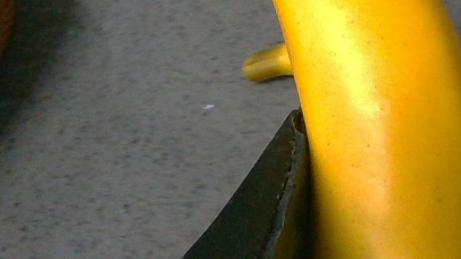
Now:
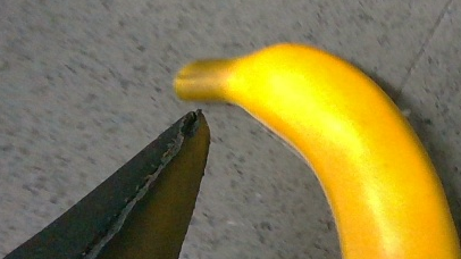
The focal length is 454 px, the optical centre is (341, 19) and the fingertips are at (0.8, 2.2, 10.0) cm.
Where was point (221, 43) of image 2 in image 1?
[269, 43]
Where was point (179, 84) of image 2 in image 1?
[247, 70]
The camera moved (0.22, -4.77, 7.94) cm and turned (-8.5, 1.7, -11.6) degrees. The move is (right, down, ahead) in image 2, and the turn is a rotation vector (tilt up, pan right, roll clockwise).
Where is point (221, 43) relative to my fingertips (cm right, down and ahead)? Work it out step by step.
Match in image 1: (269, 43)
Lens distortion: small
Without the rotation = (269, 43) rotated by (8.5, -1.7, 11.6) degrees = (258, -41)
Shift in y = -41 - 43 = -84 px
Pixels from centre = -41 - 19 = -60 px
Depth = (focal length * move down - pixels from centre * move ahead) / shift = (454 * (-4.77) - (-60) * 7.94) / (-84) = (-2165.58 - (-476.4)) / (-84) = -1689.18 / (-84) = 20.1 cm
Right of the camera = (x - centre x) * depth / focal length = (221 - 341) * 20.1 / 454 = -5.3 cm
Down from the camera = (y - centre y) * depth / focal length = (43 - 19) * 20.1 / 454 = 1.1 cm
From the fingertips = (right, down, depth) - fingertips = (-5.3, 1.1, 20.1) - (0.8, 2.2, 10.0) = (-6.1, -1.1, 10.1) cm
Is that point where the fingertips would close? no
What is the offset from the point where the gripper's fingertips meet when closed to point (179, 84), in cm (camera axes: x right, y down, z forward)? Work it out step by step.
Match in image 1: (247, 70)
Lens distortion: small
Without the rotation = (247, 70) rotated by (8.5, -1.7, 11.6) degrees = (232, -18)
Shift in y = -18 - 84 = -102 px
Pixels from centre = -18 - 19 = -37 px
Depth = (focal length * move down - pixels from centre * move ahead) / shift = (454 * (-4.77) - (-37) * 7.94) / (-102) = (-2165.58 - (-293.78)) / (-102) = -1871.8 / (-102) = 18.4 cm
Right of the camera = (x - centre x) * depth / focal length = (179 - 341) * 18.4 / 454 = -6.6 cm
Down from the camera = (y - centre y) * depth / focal length = (84 - 19) * 18.4 / 454 = 2.6 cm
From the fingertips = (right, down, depth) - fingertips = (-6.6, 2.6, 18.4) - (0.8, 2.2, 10.0) = (-7.4, 0.4, 8.4) cm
Is that point where the fingertips would close? no
